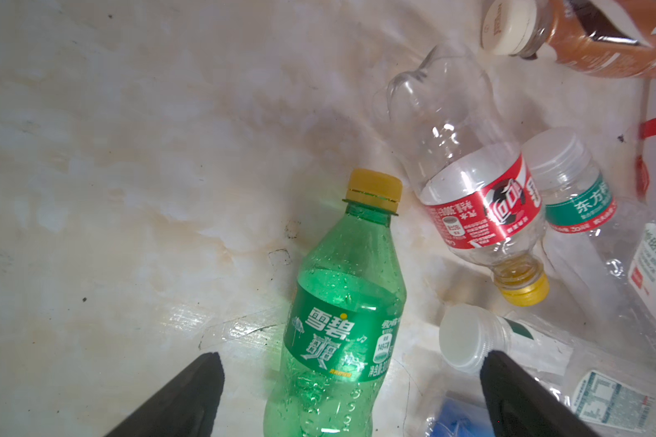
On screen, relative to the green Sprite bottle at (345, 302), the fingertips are lower.
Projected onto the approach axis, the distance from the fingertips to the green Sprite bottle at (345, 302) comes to 37 mm.
